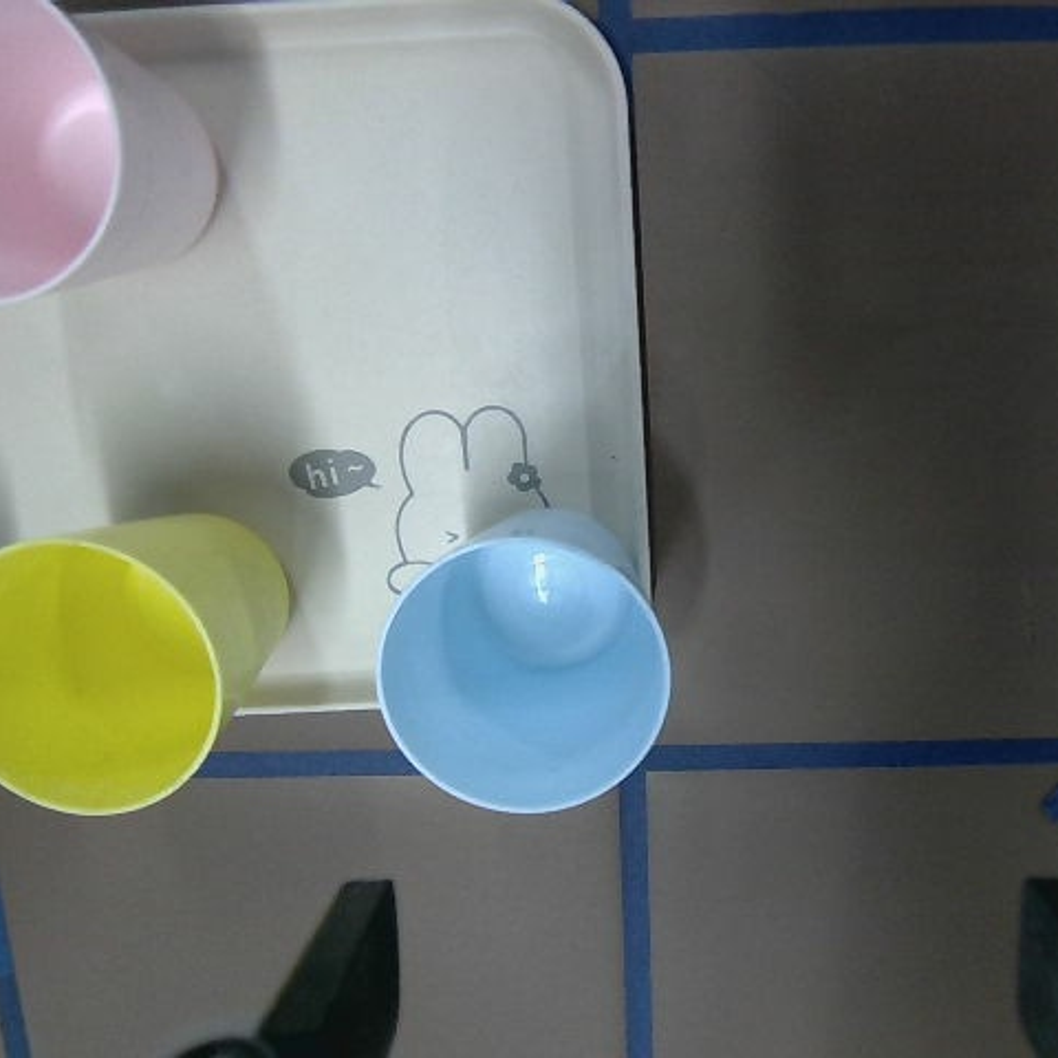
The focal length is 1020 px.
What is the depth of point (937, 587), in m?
0.347
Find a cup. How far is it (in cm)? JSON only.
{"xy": [95, 655], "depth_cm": 30.6}
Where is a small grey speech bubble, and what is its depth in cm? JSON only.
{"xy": [327, 472], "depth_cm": 33.6}
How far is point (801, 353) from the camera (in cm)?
32.8
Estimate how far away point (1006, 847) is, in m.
0.371
